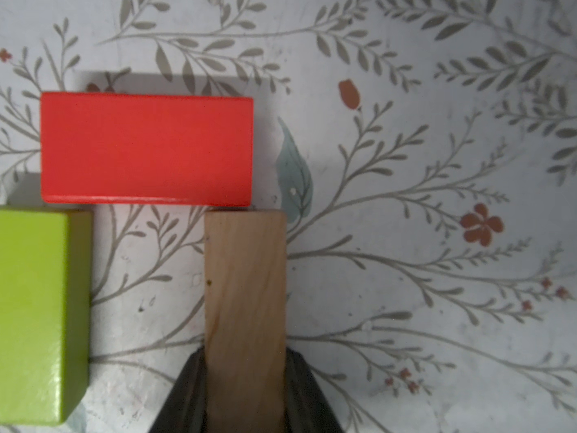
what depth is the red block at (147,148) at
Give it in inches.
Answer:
It's about 2.9 in away.
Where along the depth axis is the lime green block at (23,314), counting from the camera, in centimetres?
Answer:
Its depth is about 7.0 cm.
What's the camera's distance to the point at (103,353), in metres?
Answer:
The camera is 0.088 m from the point at (103,353).
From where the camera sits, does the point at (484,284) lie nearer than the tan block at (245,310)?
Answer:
No
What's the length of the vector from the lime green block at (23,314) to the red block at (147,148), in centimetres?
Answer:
Somewhere around 5.8 cm.
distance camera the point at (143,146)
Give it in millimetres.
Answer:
Approximately 72 mm.
